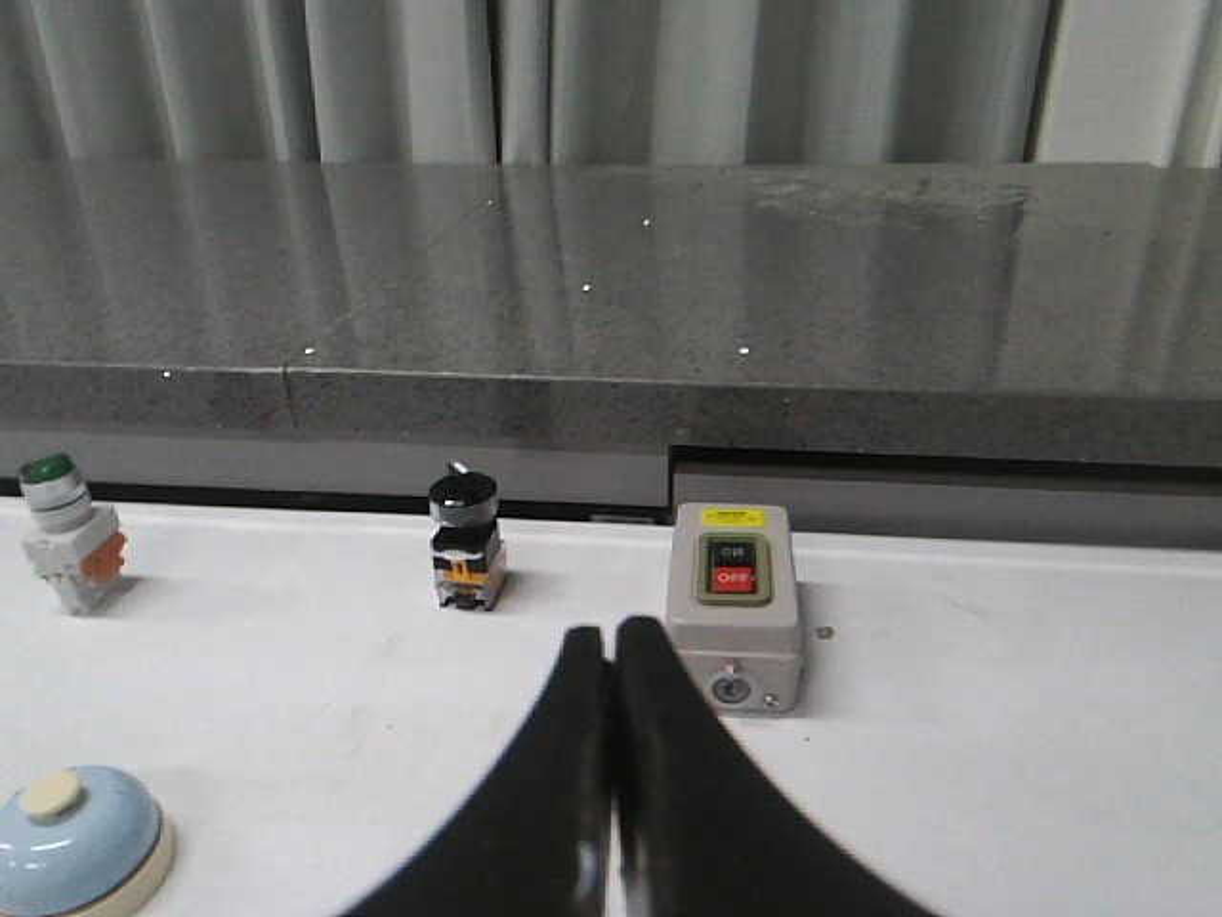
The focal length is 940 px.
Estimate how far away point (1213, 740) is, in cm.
39.6
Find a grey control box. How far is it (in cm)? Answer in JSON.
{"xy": [736, 627], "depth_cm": 39.6}
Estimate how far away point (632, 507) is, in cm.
56.9
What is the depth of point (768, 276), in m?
0.679
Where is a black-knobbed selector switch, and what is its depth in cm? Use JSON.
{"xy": [468, 541], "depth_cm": 47.1}
